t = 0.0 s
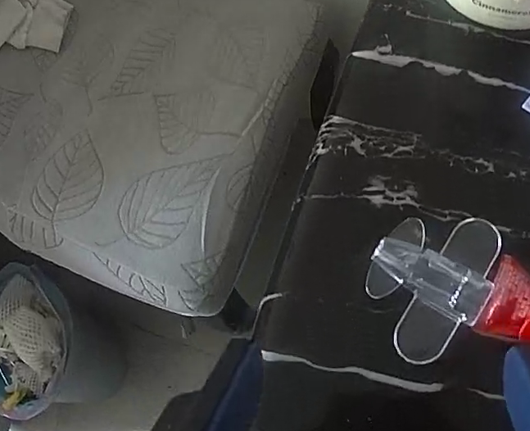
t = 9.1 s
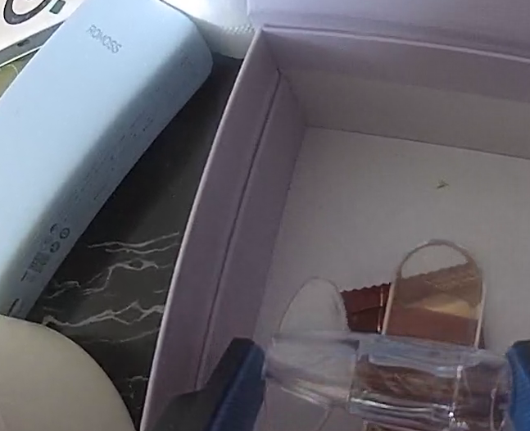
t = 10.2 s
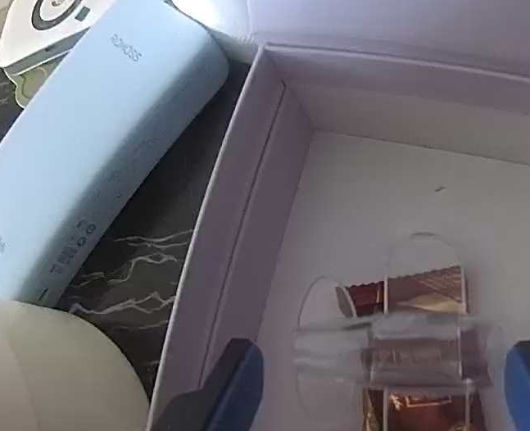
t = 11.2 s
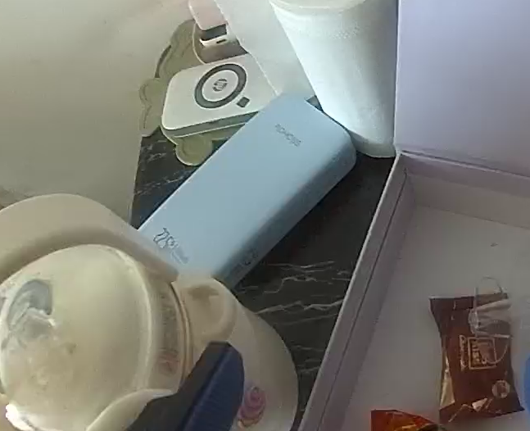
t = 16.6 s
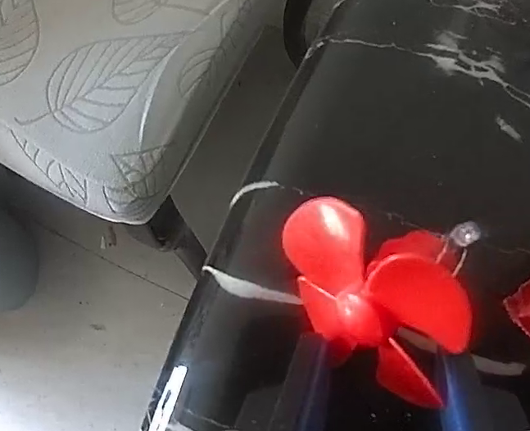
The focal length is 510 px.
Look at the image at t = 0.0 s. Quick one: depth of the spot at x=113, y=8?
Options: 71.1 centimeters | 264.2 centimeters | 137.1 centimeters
71.1 centimeters
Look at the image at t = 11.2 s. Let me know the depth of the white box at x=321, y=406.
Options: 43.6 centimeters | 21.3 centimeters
21.3 centimeters
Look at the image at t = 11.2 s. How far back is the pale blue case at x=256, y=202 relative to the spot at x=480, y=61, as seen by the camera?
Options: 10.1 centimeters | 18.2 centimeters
10.1 centimeters
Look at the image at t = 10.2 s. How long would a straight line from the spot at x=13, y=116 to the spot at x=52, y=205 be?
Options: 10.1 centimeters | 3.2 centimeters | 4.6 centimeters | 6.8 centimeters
10.1 centimeters
